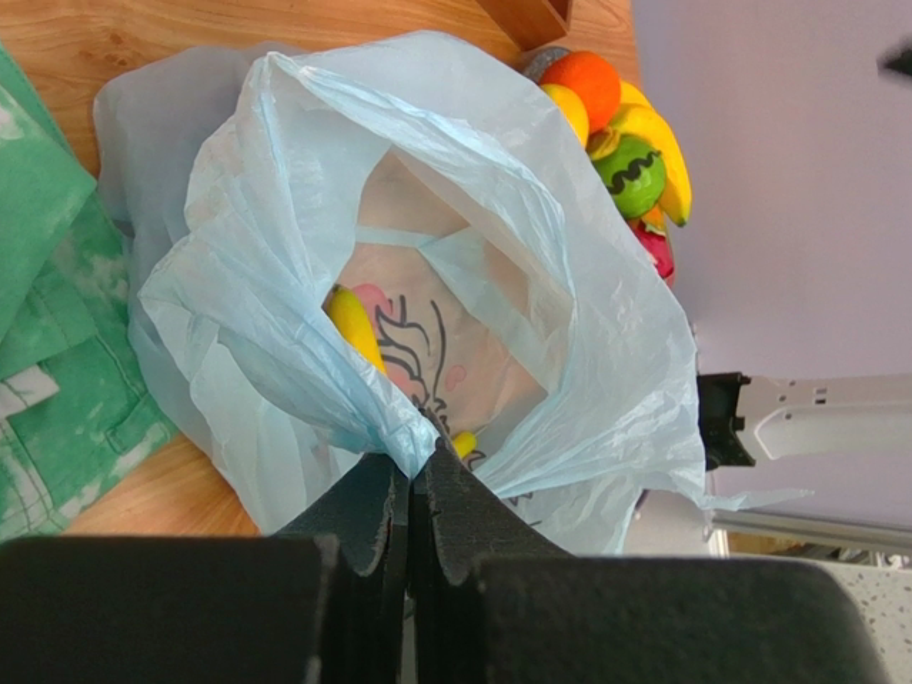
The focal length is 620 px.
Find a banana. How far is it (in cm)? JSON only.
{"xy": [641, 122], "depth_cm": 59.8}
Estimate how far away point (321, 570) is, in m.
0.03
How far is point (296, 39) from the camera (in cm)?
38.4
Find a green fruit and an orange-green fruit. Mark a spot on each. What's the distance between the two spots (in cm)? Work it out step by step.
Green fruit: pixel (628, 167), depth ~ 57.1 cm
Orange-green fruit: pixel (581, 72), depth ~ 52.8 cm
Gap in the image plane ~ 8.9 cm
Depth gap = 57.1 - 52.8 = 4.3 cm
Straight-line distance = sqrt(gap in the image plane**2 + depth gap**2) = sqrt(8.9**2 + 4.3**2) = 9.9 cm
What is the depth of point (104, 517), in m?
0.29
